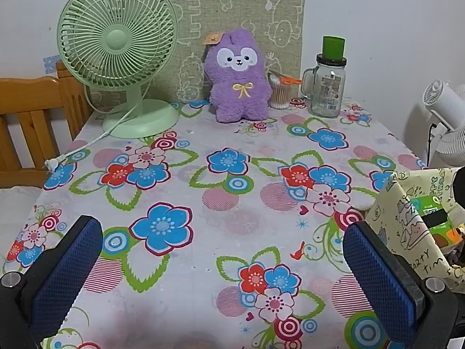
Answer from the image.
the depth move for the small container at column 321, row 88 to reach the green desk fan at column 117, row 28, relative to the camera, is closer
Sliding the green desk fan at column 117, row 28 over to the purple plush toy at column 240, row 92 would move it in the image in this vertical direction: down.
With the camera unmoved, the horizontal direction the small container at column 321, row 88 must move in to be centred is left.
